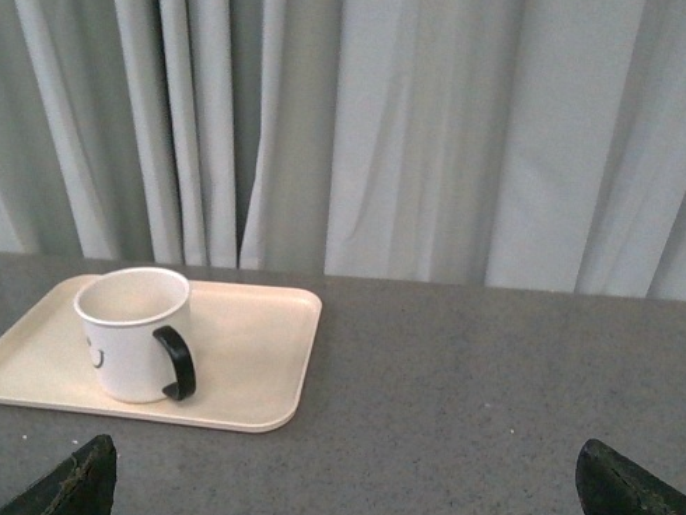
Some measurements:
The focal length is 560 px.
**Question:** Before I do anything, I need to know how wide the mug is. (in metres) Answer in JSON.
**Answer:** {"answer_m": 0.082}

**Question:** What's the overall length of the mug (metres)? Answer in JSON.
**Answer:** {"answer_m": 0.120}

